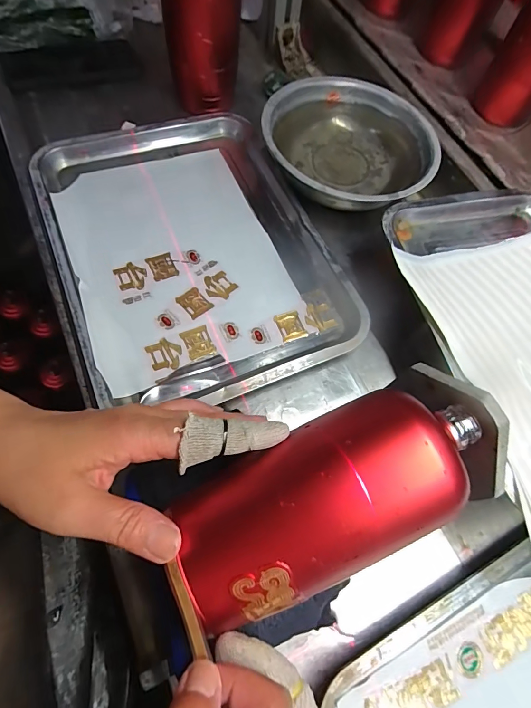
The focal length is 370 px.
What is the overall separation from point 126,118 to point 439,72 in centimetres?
45.3

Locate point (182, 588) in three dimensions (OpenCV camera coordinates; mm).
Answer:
(-41, 116, 183)

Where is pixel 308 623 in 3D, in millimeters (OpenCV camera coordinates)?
(28, 176, 242)

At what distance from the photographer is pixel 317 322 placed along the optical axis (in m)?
0.37

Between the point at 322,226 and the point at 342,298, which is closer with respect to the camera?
the point at 342,298

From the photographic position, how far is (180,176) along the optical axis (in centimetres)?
43.7

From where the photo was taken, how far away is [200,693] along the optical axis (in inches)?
6.22

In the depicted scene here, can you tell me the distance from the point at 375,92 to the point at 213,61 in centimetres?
20.4

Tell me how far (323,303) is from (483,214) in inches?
7.95

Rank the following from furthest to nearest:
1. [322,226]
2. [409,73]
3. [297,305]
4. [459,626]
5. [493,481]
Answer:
[409,73], [322,226], [297,305], [459,626], [493,481]

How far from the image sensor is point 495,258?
14.82 inches

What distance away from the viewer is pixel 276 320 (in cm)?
36.8

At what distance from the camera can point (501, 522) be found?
1.138ft

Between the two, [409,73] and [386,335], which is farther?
[409,73]

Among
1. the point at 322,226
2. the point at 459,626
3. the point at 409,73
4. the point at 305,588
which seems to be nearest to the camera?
the point at 305,588

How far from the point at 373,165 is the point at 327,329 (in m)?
0.24

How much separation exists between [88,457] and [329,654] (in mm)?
227

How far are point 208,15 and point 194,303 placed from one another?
0.989ft

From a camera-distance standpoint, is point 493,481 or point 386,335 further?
point 386,335

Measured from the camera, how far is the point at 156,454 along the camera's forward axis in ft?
0.66

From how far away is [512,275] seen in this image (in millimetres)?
370

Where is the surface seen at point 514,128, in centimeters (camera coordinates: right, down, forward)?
(34.5, -31.2, 51.1)

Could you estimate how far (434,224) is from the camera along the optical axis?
0.38 m
